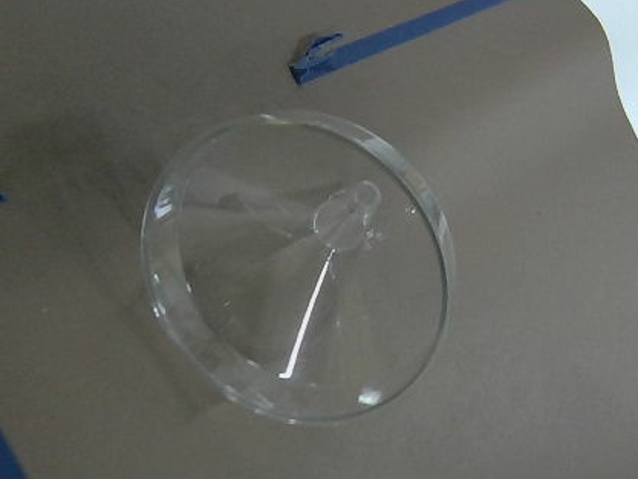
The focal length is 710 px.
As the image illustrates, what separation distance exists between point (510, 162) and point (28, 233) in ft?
0.810

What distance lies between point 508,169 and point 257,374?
185mm

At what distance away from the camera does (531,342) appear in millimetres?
367

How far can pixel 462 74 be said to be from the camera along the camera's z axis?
0.382 meters

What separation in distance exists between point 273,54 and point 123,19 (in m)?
0.066

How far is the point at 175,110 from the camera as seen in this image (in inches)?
11.68

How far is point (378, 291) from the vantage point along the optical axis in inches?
12.85

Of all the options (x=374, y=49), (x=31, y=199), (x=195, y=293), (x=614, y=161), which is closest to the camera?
(x=31, y=199)

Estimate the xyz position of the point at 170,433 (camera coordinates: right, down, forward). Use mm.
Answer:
(-55, 72, 268)

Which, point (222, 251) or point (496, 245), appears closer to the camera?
point (222, 251)

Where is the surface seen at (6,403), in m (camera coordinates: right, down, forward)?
(-0.103, 0.054, 0.244)

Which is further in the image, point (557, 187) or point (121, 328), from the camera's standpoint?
point (557, 187)

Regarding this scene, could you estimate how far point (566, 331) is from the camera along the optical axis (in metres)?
0.381

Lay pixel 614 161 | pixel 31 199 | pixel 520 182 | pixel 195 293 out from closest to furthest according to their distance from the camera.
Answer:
1. pixel 31 199
2. pixel 195 293
3. pixel 520 182
4. pixel 614 161

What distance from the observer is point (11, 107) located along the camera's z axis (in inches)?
10.45

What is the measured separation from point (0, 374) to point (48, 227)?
2.09 inches

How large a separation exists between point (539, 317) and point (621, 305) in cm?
6.9

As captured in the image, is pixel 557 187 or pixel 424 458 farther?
pixel 557 187

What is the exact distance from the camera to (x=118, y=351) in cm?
26.5

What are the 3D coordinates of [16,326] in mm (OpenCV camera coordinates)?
(-103, 30, 250)

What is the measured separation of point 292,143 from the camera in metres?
0.320

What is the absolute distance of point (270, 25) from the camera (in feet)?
1.077

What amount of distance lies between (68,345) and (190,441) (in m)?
0.057
